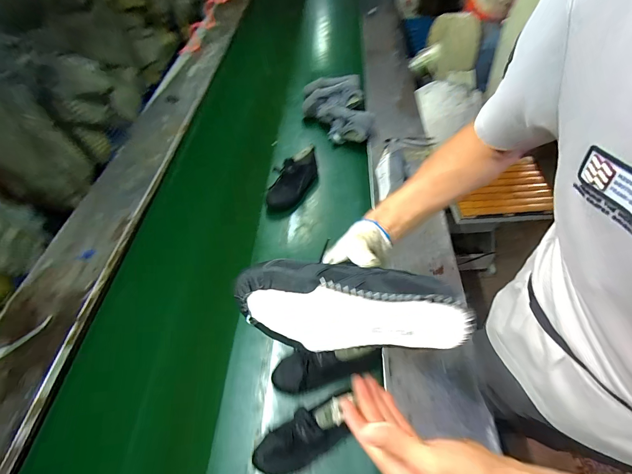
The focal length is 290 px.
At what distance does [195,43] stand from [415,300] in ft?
6.276

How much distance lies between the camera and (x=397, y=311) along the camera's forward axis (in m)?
0.309

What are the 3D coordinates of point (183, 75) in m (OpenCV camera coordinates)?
(-0.622, -0.759, 1.340)

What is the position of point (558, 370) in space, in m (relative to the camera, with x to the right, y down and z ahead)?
(0.314, 0.173, 0.368)

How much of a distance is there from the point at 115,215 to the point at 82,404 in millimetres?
629

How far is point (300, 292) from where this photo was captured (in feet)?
0.989

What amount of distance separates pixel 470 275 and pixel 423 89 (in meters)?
0.936

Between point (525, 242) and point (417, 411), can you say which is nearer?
point (417, 411)

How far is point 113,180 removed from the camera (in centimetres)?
98.9

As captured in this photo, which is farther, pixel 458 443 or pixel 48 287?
pixel 48 287

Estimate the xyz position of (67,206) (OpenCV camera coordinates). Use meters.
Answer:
(-1.660, -0.206, 1.908)

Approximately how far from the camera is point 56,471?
491mm

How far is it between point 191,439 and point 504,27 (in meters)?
1.575

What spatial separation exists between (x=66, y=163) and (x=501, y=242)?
7.431ft

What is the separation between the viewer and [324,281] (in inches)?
11.83

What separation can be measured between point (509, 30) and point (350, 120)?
0.633m

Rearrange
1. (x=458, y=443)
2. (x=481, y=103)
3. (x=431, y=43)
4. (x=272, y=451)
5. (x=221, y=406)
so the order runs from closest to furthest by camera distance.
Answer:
(x=458, y=443), (x=272, y=451), (x=221, y=406), (x=481, y=103), (x=431, y=43)

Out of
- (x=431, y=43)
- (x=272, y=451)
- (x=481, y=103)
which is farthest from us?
(x=431, y=43)

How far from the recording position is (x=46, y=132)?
129.1cm

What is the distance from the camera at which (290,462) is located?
574mm

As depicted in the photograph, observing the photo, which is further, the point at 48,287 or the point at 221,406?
the point at 48,287

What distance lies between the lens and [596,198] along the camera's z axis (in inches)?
8.53

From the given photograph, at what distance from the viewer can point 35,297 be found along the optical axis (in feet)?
2.551
